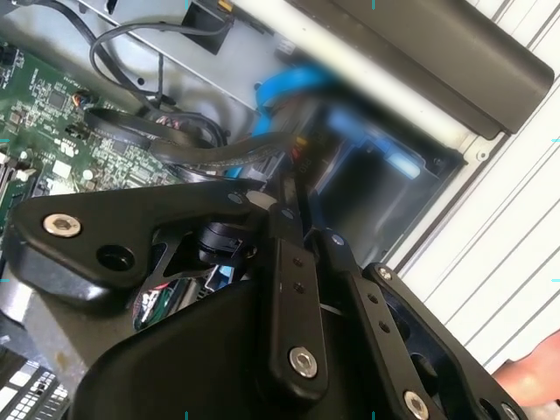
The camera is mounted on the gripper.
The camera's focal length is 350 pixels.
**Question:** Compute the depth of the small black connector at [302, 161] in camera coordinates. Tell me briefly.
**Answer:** Maybe 161 millimetres.

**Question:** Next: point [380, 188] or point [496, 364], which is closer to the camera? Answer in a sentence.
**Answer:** That would be point [380, 188].

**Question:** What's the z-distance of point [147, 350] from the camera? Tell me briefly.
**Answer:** 61 millimetres.

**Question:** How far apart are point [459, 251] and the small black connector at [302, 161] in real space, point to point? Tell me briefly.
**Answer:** Somewhere around 252 millimetres.

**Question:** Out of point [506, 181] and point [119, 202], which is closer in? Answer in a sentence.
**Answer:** Point [119, 202] sits closer.

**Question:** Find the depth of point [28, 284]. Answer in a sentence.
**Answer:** The camera is 66 millimetres from point [28, 284].

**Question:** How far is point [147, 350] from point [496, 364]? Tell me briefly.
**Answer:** Roughly 452 millimetres.

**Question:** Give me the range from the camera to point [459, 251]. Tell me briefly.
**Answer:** 338 millimetres, roughly.

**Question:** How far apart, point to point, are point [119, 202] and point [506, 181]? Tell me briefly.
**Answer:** Just about 337 millimetres.

